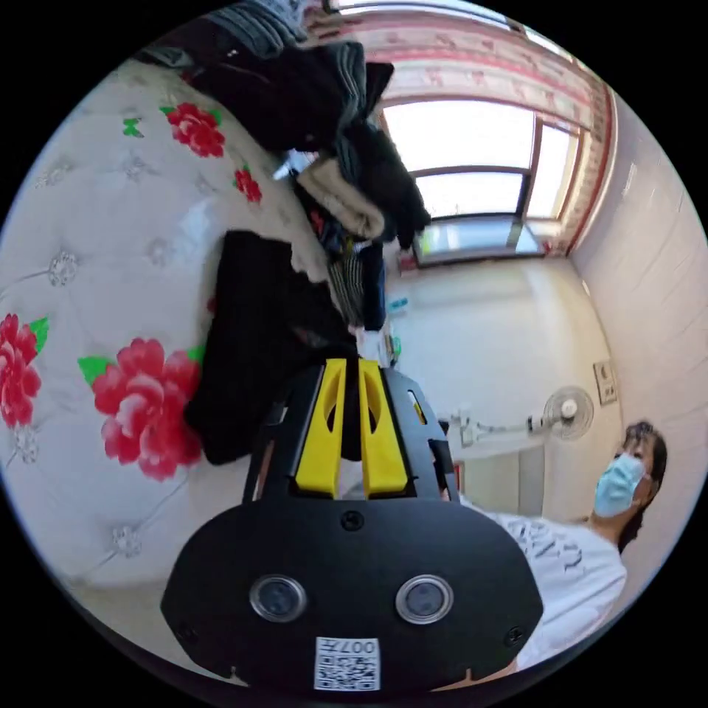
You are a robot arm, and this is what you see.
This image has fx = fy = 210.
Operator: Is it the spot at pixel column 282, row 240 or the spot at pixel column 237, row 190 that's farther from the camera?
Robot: The spot at pixel column 282, row 240
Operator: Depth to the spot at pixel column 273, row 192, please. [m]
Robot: 0.38 meters
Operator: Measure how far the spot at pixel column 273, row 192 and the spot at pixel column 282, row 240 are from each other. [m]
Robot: 0.14 meters
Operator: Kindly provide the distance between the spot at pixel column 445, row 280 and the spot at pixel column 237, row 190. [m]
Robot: 2.10 meters
